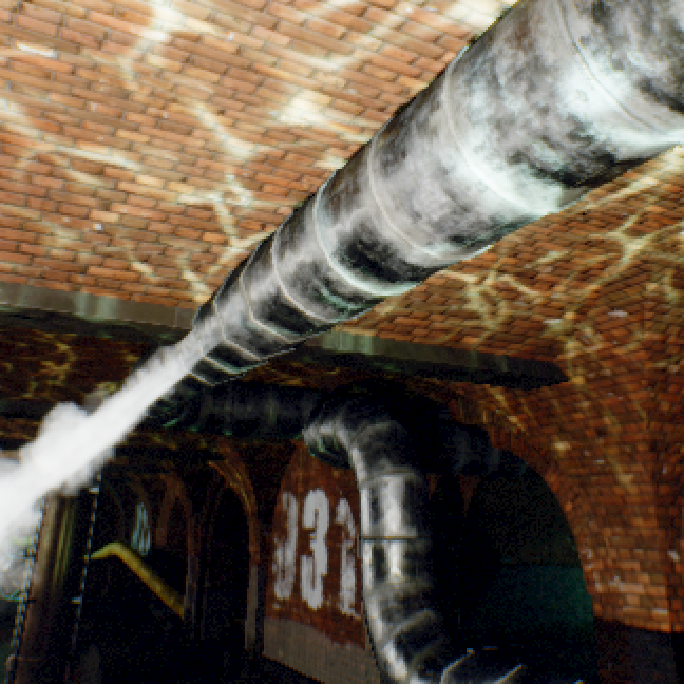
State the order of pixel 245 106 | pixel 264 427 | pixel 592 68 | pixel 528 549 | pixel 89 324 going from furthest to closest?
pixel 528 549
pixel 264 427
pixel 89 324
pixel 245 106
pixel 592 68

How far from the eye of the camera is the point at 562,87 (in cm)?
166

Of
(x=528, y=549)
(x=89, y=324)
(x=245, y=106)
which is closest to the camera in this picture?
(x=245, y=106)

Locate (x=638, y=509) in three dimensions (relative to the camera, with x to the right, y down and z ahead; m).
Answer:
(2.65, 1.43, 6.29)

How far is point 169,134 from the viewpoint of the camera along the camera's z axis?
10.1 ft

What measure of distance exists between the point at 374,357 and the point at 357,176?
117 inches

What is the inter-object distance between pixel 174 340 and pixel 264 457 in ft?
31.7

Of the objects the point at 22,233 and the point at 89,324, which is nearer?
the point at 22,233

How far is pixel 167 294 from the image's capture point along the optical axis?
451 centimetres

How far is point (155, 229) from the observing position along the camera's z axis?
384cm

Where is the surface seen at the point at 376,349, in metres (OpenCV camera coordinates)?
(0.27, 0.02, 5.32)

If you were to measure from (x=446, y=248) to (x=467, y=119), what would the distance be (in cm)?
60

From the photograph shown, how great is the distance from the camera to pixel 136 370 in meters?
6.46

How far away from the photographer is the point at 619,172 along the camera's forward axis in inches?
74.7

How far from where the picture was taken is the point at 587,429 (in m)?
6.42

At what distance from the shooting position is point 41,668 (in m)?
14.9

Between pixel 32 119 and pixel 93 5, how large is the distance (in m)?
0.88

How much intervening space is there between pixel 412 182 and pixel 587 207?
191cm

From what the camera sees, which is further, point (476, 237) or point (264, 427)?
point (264, 427)

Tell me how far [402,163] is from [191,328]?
108 inches

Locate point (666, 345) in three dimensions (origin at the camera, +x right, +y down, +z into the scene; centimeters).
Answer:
(257, -1, 536)

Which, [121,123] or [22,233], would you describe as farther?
[22,233]

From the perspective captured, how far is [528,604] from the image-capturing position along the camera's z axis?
1761cm
